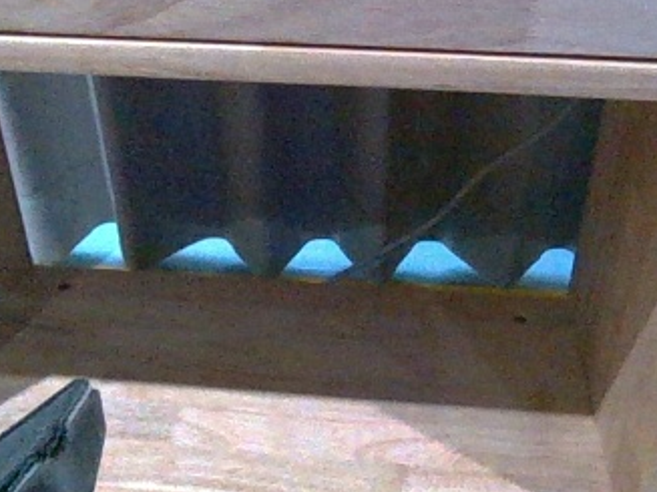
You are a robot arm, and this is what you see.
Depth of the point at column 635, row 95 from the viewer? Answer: about 37.4 cm
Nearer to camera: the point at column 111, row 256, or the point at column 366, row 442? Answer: the point at column 366, row 442
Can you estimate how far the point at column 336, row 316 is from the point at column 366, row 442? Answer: about 18.7 cm
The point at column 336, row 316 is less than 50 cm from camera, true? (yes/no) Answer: no
